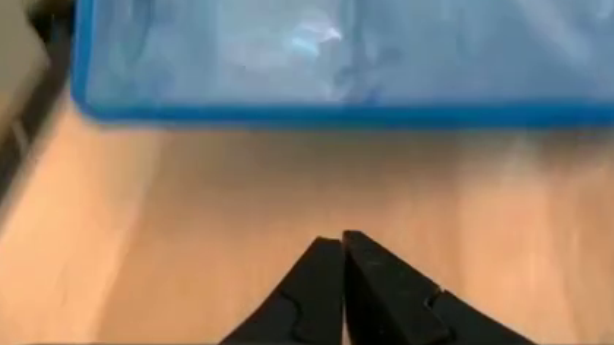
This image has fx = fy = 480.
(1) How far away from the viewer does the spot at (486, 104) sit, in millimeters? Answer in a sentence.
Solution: The depth is 139 mm.
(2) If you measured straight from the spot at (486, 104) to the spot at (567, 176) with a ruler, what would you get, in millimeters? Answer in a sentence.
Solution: It comes to 30 mm.
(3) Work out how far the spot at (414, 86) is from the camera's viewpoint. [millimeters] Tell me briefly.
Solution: 141 mm.
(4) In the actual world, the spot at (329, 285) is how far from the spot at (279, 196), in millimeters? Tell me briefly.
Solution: Roughly 65 mm.
